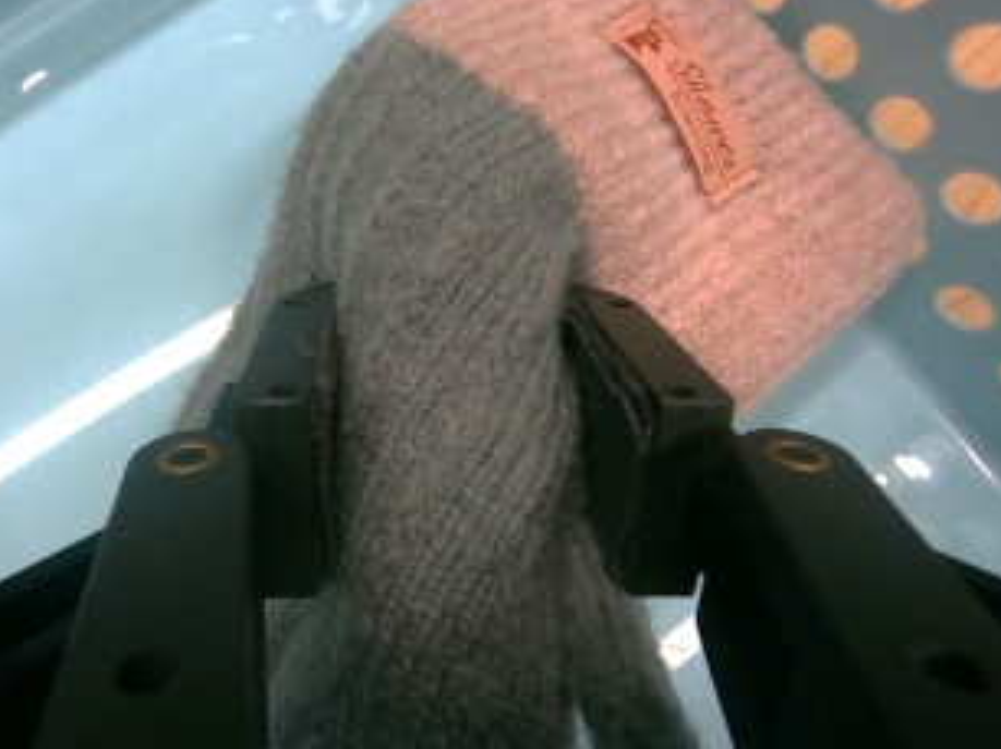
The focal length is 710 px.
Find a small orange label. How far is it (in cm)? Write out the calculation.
Position in the image: (646, 34)
Opposite edges: (633, 12), (745, 189)
Apparent size = √((745 - 633)² + (189 - 12)²) = 209 px
True size ≈ 3.7 cm
Distance from the camera = focal length × true size / apparent size = 710 × 3.7 / 209 = 12.6 cm
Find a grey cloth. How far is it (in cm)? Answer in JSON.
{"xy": [472, 632], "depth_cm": 7.9}
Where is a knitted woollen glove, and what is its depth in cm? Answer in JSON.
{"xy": [492, 181], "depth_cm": 9.7}
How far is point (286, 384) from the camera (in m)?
0.078
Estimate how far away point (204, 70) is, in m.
0.156
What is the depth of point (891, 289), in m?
0.140
